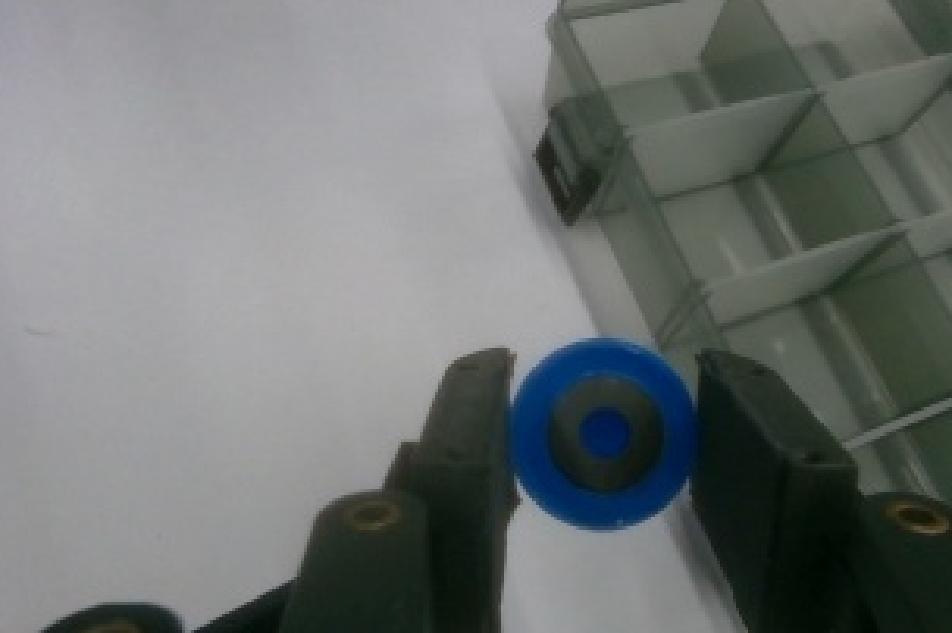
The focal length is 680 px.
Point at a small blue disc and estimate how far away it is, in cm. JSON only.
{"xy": [602, 365], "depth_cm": 9.0}
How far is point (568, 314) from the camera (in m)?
0.206
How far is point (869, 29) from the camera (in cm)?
24.7
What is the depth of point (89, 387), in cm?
17.6
